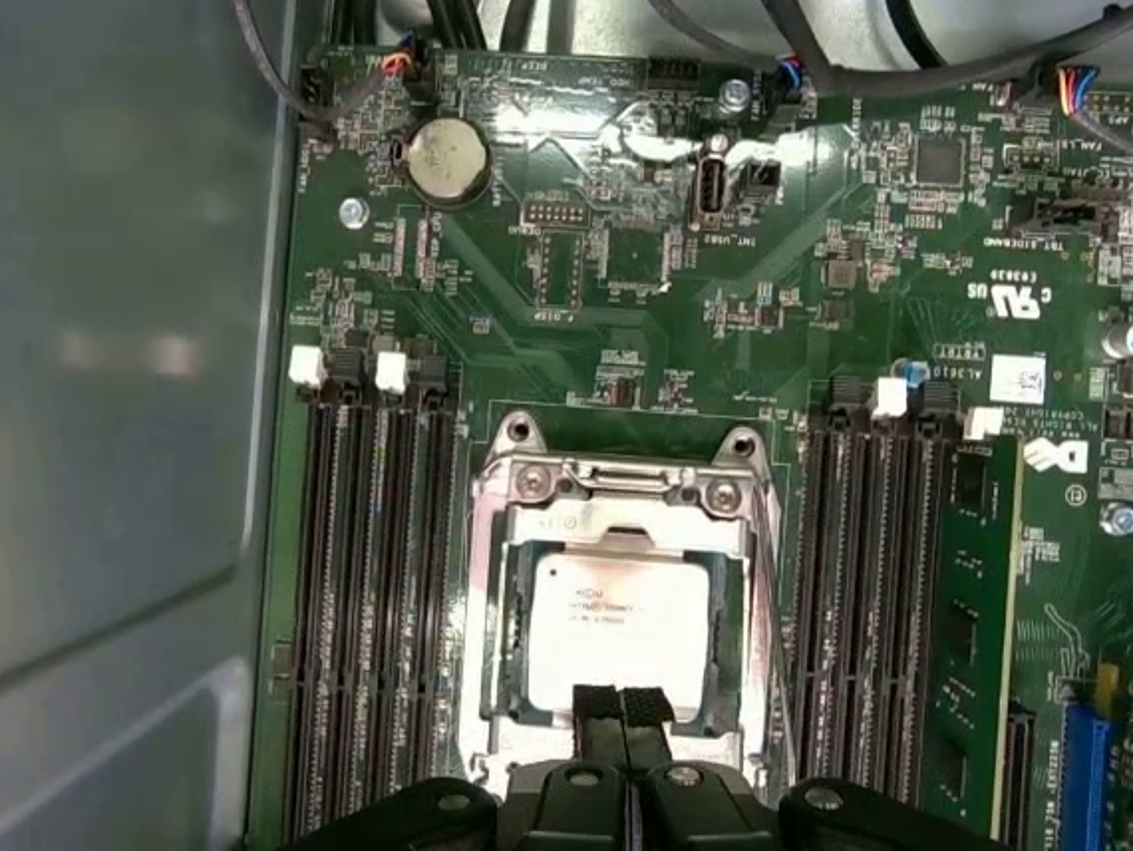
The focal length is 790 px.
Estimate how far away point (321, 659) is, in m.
0.199
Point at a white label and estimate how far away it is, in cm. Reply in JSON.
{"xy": [1018, 378], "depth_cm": 19.3}
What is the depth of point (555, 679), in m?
0.189
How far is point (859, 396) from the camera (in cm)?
17.8
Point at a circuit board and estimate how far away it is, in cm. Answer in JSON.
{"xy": [955, 249], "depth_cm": 19.5}
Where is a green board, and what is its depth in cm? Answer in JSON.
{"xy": [647, 329], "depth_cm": 19.8}
